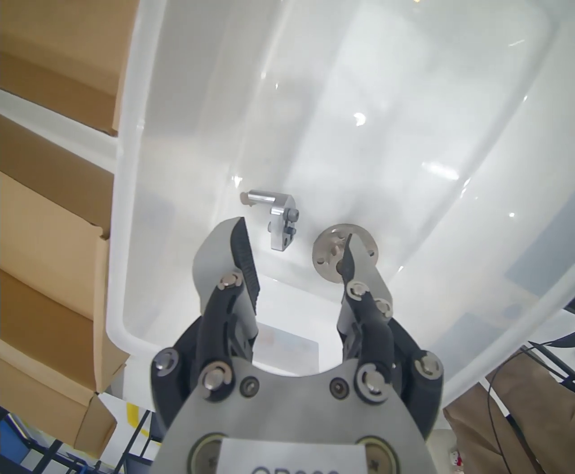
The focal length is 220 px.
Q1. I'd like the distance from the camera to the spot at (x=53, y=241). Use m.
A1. 0.215

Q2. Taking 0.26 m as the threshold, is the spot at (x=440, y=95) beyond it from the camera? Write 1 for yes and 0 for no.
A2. 0

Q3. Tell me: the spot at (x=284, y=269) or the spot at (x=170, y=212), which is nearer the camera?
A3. spot at (x=170, y=212)

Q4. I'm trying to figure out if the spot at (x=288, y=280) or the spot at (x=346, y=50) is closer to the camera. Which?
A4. spot at (x=346, y=50)

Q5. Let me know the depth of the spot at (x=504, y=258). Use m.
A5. 0.177

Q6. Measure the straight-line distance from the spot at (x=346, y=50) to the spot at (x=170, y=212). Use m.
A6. 0.148

